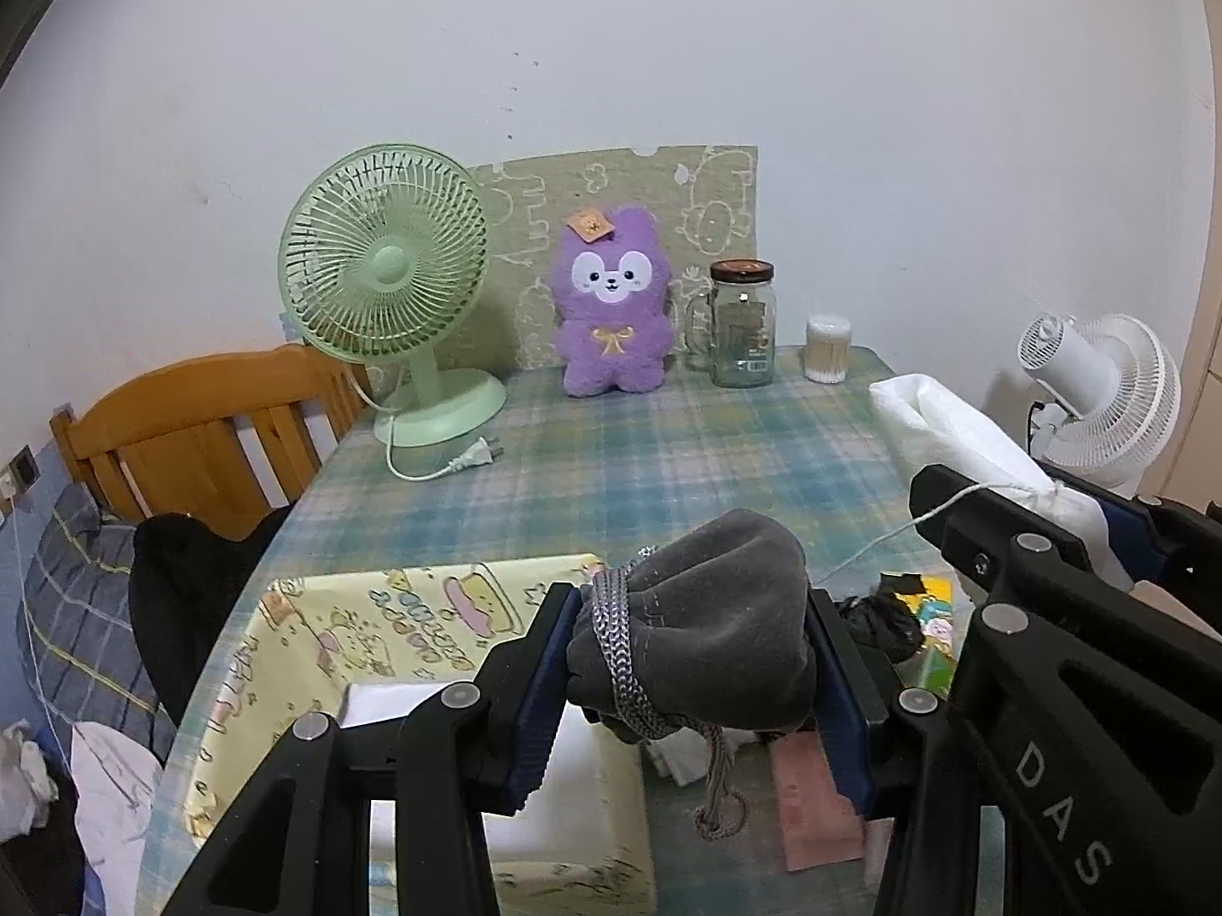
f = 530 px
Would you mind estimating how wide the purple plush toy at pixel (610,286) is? ~12.7 centimeters
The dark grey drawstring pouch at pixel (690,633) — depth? ~9.7 centimeters
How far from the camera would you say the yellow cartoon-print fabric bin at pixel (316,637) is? ~23.8 centimeters
